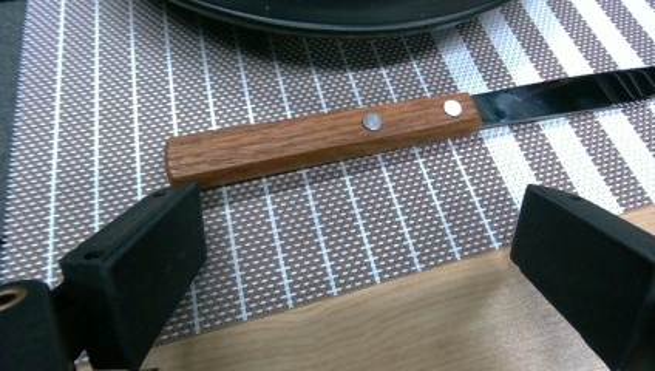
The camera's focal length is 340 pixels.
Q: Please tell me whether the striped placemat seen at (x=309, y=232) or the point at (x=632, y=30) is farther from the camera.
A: the point at (x=632, y=30)
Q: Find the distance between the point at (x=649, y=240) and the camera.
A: 6.0 cm
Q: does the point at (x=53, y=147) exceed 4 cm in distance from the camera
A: yes
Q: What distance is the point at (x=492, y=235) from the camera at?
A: 10.3 cm
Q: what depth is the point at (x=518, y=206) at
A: 10.7 cm
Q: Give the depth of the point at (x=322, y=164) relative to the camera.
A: 11.1 cm
